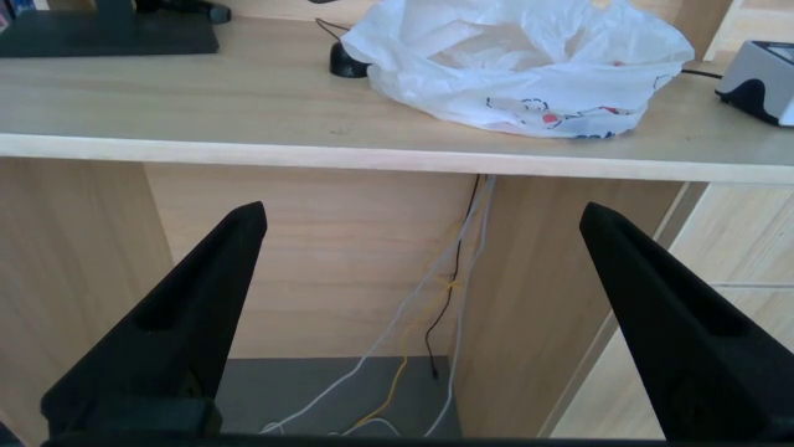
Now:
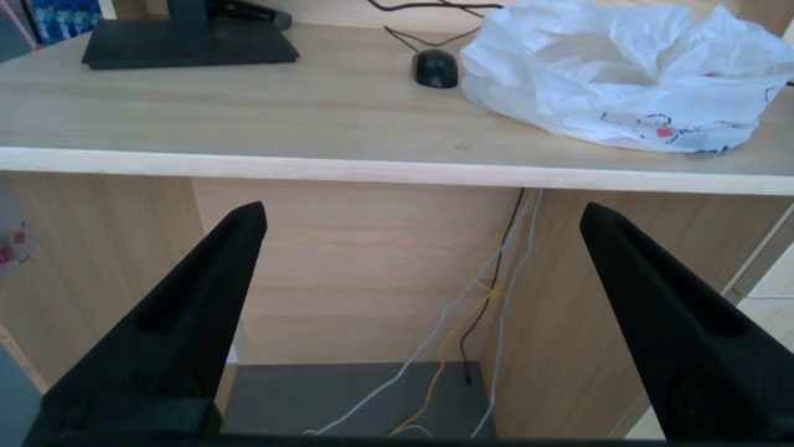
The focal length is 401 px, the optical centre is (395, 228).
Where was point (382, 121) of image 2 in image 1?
[278, 107]
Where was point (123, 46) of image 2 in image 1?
[43, 35]
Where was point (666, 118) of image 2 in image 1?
[542, 103]
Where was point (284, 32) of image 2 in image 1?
[219, 25]
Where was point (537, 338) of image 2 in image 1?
[489, 331]
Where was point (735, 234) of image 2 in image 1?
[641, 221]
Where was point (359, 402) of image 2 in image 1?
[322, 395]
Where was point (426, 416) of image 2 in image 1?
[389, 410]
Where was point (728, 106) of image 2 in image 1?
[612, 92]
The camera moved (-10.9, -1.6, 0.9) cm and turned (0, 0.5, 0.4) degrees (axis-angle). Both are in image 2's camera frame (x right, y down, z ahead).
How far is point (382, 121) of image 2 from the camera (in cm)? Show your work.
Match in image 1: (278, 107)
Lens distortion: small
With the camera's turn undone = (278, 107) rotated by (0, -0.5, -0.4) degrees = (273, 108)
Parallax in x = 273 - 382 = -109 px
Pixels from centre = 273 - 395 = -122 px
Depth = (focal length * move right - pixels from centre * move ahead) / parallax = (401 * (-10.9) - (-122) * 0.9) / (-109) = (-4370.9 - (-109.8)) / (-109) = -4261.1 / (-109) = 39.1 cm
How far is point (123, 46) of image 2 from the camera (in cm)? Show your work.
Match in image 1: (43, 35)
Lens distortion: small
With the camera's turn undone = (43, 35) rotated by (0, -0.5, -0.4) degrees = (35, 36)
Parallax in x = 35 - 123 = -88 px
Pixels from centre = 35 - 395 = -360 px
Depth = (focal length * move right - pixels from centre * move ahead) / parallax = (401 * (-10.9) - (-360) * 0.9) / (-88) = (-4370.9 - (-324)) / (-88) = -4046.9 / (-88) = 46.0 cm
